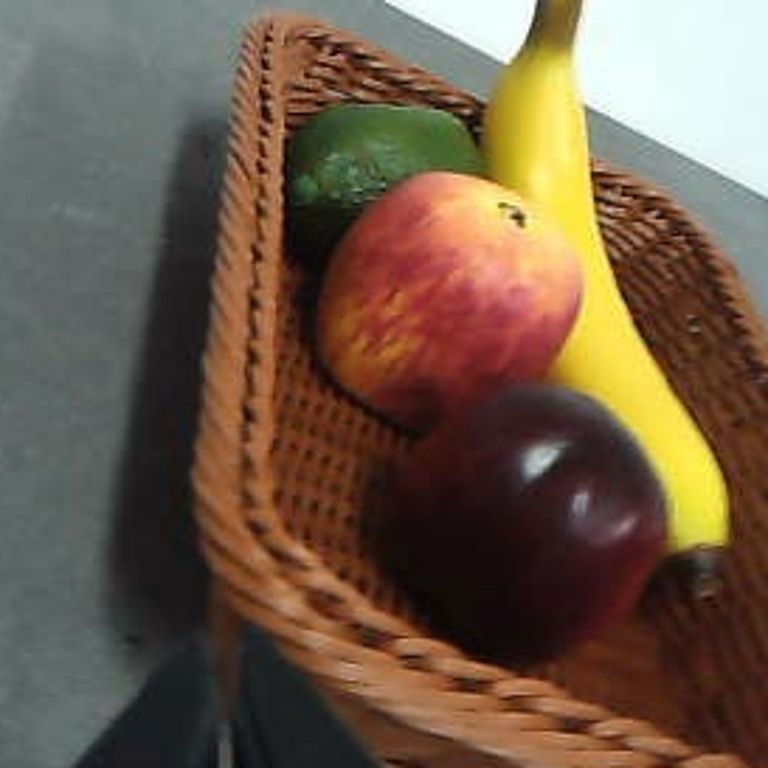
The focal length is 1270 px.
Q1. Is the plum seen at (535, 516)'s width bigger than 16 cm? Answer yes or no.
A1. No

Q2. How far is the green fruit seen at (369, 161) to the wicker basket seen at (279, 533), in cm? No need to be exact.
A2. 19 cm

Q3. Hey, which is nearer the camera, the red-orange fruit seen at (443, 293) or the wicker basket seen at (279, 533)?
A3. The wicker basket

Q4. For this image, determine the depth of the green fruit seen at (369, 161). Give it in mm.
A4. 391 mm

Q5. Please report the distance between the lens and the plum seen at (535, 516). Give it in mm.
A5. 284 mm

